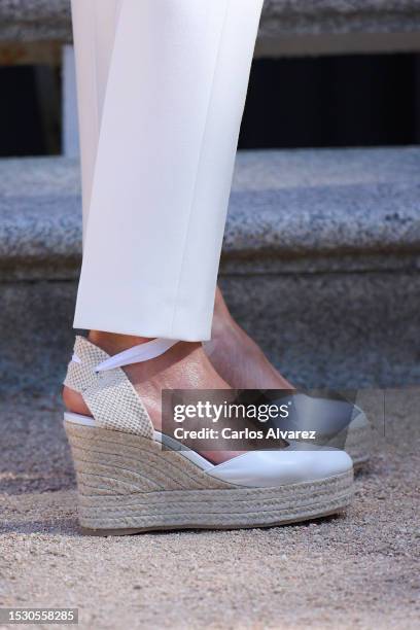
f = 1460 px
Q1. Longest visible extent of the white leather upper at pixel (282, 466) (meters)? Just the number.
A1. 0.12

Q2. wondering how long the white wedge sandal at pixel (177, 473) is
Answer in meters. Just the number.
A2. 0.25

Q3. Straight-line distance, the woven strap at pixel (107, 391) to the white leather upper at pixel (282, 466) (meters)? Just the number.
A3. 0.17

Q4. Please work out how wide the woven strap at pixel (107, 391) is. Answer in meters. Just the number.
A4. 0.04

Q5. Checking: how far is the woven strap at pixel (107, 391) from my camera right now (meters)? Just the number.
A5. 1.23

